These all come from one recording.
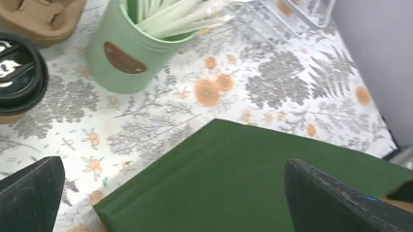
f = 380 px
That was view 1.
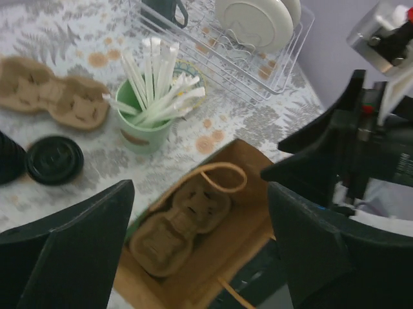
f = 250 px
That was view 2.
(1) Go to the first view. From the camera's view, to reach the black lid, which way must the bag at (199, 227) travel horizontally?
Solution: Left
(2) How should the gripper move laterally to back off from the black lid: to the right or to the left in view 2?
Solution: Right
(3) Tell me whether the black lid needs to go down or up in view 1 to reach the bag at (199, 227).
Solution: Down
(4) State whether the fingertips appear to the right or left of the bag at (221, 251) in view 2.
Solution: Left
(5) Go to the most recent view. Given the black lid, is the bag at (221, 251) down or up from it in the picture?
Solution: Down
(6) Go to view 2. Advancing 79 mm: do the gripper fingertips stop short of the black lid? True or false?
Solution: True
